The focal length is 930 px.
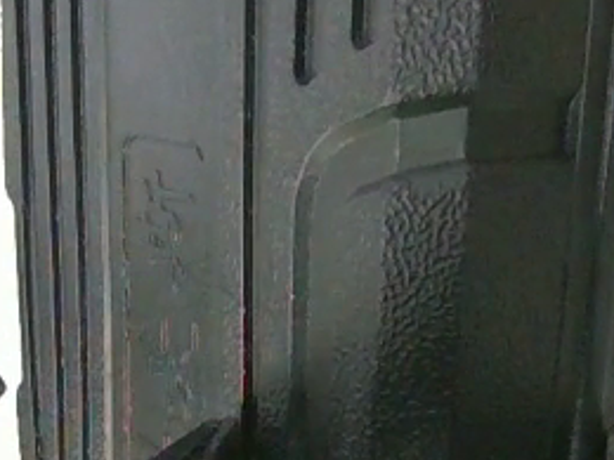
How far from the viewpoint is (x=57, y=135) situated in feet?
0.65

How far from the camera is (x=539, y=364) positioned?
0.405 ft

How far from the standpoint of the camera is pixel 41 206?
20.5cm

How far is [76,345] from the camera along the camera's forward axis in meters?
0.20

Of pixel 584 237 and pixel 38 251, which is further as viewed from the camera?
pixel 38 251

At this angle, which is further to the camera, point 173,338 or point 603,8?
point 173,338

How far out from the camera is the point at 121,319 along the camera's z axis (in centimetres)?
18.0

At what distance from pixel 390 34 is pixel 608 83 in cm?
3.2

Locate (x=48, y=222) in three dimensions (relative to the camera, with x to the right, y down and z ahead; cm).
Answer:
(-5.3, -0.1, 20.2)

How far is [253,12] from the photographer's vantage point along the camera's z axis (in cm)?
14.0

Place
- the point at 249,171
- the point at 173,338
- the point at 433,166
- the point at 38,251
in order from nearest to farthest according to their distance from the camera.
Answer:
the point at 433,166 → the point at 249,171 → the point at 173,338 → the point at 38,251

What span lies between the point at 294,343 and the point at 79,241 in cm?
7.2

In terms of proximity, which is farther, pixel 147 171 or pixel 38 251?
pixel 38 251

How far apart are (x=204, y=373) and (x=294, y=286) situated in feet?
0.11

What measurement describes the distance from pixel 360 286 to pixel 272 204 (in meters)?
0.02

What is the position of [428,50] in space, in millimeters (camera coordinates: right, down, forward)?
(15, -22, 115)

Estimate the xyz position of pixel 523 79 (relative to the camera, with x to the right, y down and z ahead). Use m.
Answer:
(0.027, -0.019, 0.116)

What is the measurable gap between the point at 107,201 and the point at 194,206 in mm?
31

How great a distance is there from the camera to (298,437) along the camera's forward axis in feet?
0.45

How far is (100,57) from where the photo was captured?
0.18 metres

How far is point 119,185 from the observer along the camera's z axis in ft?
0.58

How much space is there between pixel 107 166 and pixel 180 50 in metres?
0.03

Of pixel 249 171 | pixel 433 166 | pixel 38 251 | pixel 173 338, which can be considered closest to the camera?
pixel 433 166
